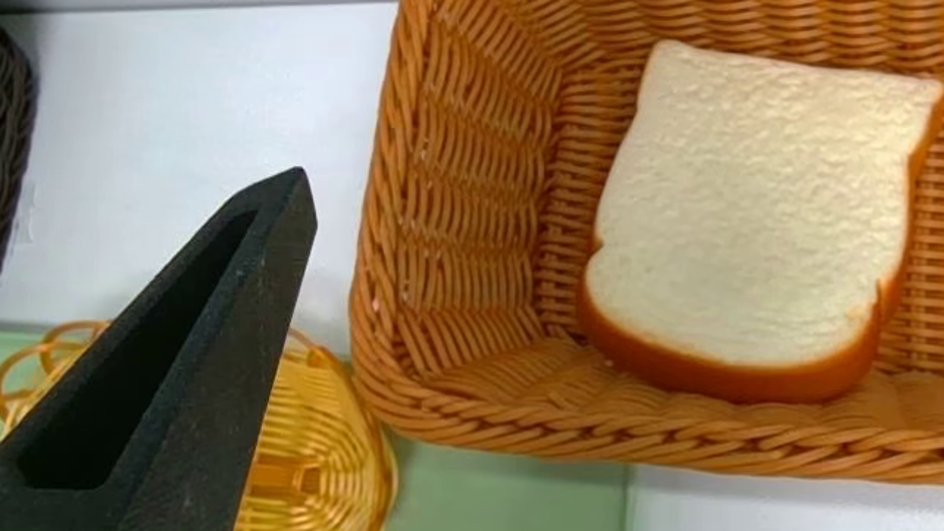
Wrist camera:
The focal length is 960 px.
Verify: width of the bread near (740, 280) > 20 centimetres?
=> no
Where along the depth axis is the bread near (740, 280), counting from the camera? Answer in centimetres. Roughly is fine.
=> 30 centimetres
